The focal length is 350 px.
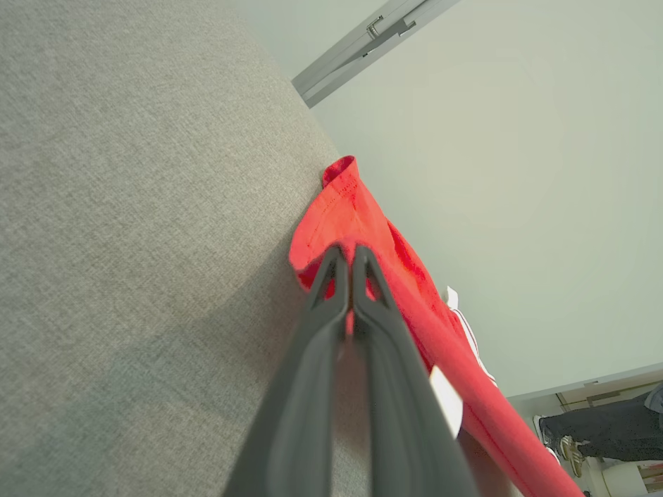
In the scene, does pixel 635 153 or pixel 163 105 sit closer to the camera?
pixel 163 105

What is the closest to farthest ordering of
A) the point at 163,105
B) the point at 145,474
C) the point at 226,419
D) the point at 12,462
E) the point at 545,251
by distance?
the point at 12,462 → the point at 145,474 → the point at 226,419 → the point at 163,105 → the point at 545,251

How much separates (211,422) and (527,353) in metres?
0.875

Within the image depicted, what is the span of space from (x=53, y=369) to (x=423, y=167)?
25.89 inches

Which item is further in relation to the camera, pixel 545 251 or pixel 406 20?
pixel 545 251

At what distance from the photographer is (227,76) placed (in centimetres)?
25.4

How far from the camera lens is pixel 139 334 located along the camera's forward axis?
13.7 centimetres

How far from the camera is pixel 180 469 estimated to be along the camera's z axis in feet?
0.434

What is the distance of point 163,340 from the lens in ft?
0.469

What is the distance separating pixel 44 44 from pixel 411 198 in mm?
639

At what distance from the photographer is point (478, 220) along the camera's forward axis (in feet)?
2.291

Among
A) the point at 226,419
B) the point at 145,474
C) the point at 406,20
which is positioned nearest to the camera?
the point at 145,474

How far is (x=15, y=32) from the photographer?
14.0 centimetres

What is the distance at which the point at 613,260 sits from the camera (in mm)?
653

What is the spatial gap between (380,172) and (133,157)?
58.9 cm

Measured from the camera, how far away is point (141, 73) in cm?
18.6

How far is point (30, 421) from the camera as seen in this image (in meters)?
0.106

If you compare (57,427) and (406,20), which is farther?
(406,20)

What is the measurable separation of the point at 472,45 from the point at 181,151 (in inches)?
22.10

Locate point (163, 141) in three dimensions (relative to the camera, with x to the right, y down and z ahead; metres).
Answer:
(-0.088, -0.056, 0.179)

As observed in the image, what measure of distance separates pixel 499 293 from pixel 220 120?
729 mm

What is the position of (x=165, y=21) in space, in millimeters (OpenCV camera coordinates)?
(-110, -152, 223)

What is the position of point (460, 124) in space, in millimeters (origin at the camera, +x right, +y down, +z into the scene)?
(238, -227, 619)
